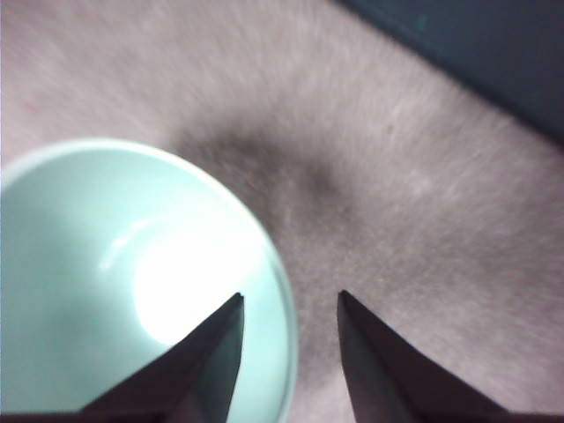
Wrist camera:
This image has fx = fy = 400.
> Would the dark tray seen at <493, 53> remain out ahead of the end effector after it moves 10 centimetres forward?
no
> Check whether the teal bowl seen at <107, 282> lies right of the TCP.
no
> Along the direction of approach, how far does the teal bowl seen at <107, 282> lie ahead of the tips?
40 millimetres
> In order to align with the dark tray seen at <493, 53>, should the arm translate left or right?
right
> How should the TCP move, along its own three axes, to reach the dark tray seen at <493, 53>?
74 millimetres right, then 73 millimetres up, then 53 millimetres forward
